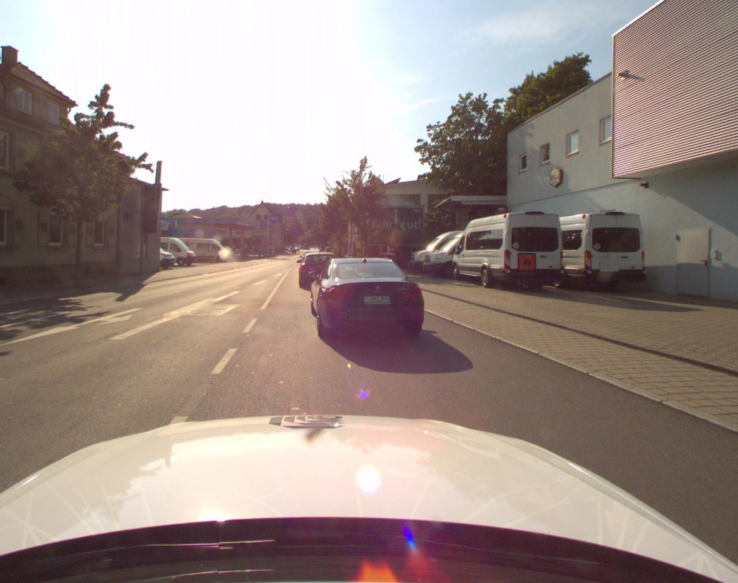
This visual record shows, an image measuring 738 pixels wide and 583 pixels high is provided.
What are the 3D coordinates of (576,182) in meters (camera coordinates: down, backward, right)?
(-4.92, -21.47, 9.09)

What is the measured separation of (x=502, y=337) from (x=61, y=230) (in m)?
19.7

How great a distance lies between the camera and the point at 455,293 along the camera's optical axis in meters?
15.4

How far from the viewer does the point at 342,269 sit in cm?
877

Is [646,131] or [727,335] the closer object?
[727,335]

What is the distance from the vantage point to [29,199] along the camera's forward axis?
16278 mm

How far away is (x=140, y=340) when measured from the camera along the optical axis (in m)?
7.43

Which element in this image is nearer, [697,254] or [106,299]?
[106,299]

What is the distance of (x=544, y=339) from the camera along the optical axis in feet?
25.5

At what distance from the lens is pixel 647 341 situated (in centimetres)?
778

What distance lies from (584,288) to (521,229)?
3.09 m

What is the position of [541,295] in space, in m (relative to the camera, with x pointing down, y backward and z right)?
(0.04, -14.81, 5.11)

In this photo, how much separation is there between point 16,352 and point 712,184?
1817 centimetres

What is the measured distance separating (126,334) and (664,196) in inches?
677

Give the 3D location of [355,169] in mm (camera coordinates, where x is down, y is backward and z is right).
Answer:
(-8220, -30076, -1091)

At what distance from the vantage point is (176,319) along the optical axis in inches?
388

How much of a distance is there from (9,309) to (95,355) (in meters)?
7.62

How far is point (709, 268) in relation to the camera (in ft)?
49.6

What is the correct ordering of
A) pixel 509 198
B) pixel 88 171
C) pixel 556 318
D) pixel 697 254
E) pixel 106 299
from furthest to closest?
pixel 509 198 → pixel 88 171 → pixel 697 254 → pixel 106 299 → pixel 556 318

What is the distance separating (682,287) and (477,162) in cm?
1593

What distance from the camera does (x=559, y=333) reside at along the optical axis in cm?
828

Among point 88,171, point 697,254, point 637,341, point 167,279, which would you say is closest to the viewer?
point 637,341

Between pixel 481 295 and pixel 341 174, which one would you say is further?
pixel 341 174
